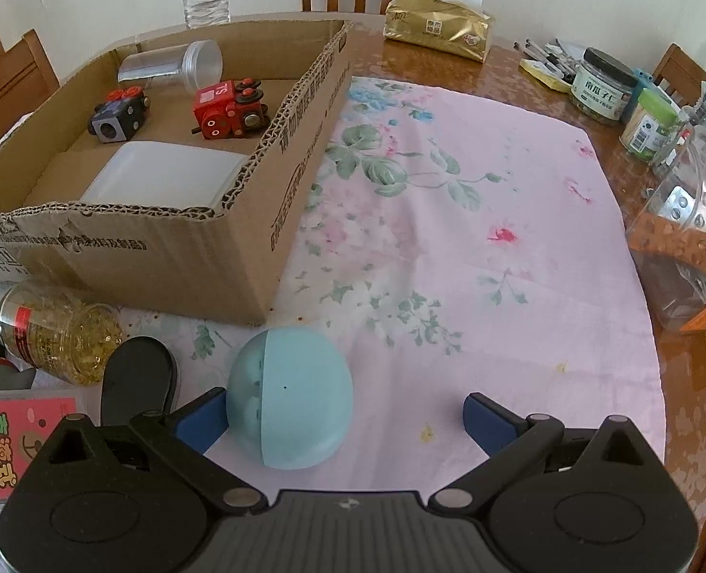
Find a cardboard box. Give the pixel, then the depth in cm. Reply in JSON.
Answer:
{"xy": [158, 250], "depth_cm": 11.2}

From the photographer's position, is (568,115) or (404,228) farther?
(568,115)

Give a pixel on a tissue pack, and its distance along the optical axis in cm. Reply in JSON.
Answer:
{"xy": [437, 27], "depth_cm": 34.0}

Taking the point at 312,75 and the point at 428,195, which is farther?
the point at 428,195

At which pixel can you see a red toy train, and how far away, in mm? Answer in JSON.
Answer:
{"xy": [230, 108], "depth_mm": 199}

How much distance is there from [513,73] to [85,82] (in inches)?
18.43

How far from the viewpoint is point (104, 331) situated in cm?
13.7

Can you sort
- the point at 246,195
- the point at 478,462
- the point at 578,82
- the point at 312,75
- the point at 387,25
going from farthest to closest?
the point at 387,25
the point at 578,82
the point at 312,75
the point at 478,462
the point at 246,195

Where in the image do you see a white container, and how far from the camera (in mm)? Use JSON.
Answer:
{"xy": [163, 175], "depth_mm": 141}

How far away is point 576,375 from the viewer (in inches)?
6.01

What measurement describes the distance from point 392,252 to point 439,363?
0.06m

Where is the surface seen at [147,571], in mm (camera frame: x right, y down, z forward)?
(-29, 39, 32)

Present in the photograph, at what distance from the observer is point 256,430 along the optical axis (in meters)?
0.11

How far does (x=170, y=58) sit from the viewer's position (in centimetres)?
23.3

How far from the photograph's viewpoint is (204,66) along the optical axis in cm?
24.1

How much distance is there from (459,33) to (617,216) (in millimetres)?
283

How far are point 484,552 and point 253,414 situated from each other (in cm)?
8.7

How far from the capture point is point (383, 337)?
162mm

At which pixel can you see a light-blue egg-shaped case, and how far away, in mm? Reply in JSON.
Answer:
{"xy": [290, 397], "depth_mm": 113}

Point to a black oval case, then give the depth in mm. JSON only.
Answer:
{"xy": [137, 377], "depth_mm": 135}

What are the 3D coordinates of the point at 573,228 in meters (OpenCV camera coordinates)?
(0.149, -0.042, 0.208)

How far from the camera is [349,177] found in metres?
0.22

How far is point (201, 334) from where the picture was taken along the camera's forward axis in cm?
16.0
